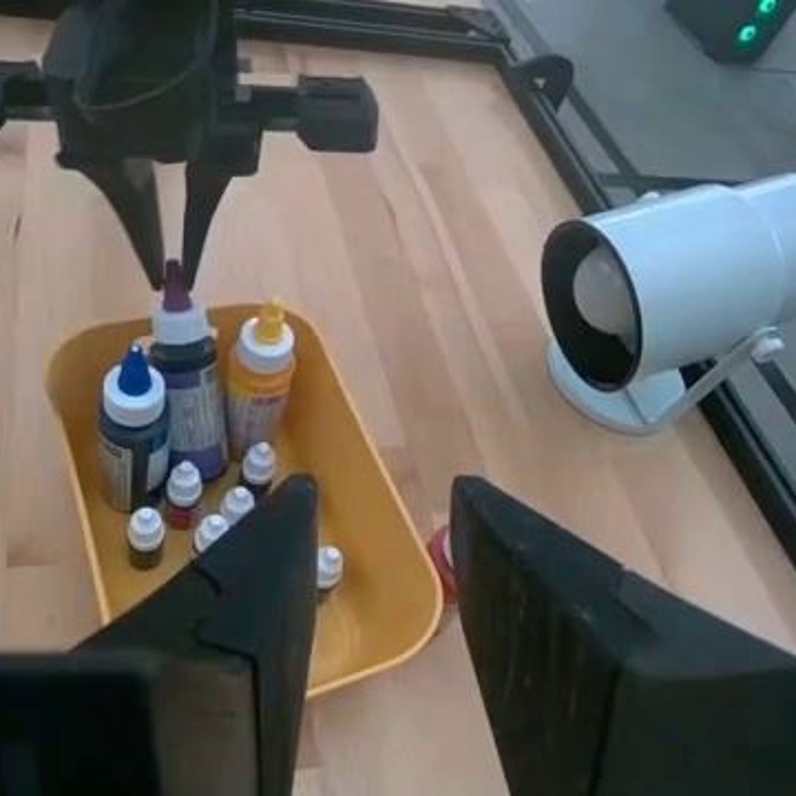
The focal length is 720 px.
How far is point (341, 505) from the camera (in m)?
0.38
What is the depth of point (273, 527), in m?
0.09
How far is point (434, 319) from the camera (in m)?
0.53
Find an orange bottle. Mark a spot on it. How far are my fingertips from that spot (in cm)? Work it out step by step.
Where the fingertips would meet: at (392, 518), depth ≈ 10.9 cm
Orange bottle: at (264, 352), depth ≈ 36.2 cm
Forward = object depth - fingertip depth = 36.2 - 10.9 = 25.3 cm
Right of the fingertips ≈ -4.0 cm
Down from the fingertips ≈ -4.0 cm
Straight-line distance = √(forward² + right² + down²) = √(25.3² + (-4.0)² + (-4.0)²) = 25.9 cm
